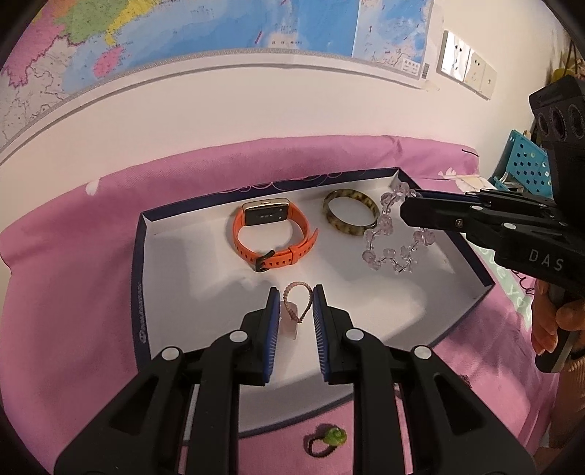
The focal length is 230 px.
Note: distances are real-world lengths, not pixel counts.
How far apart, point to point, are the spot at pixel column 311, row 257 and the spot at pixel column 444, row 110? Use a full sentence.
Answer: Measured point to point, the spot at pixel column 311, row 257 and the spot at pixel column 444, row 110 are 15.8 inches apart.
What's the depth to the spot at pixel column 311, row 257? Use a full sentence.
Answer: In this image, the depth of the spot at pixel column 311, row 257 is roughly 7.9 inches.
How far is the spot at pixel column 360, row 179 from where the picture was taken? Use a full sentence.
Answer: Seen from the camera, the spot at pixel column 360, row 179 lies at a depth of 9.9 inches.
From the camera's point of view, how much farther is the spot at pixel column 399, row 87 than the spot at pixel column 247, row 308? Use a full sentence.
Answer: The extra depth of the spot at pixel column 399, row 87 over the spot at pixel column 247, row 308 is 3.7 inches.
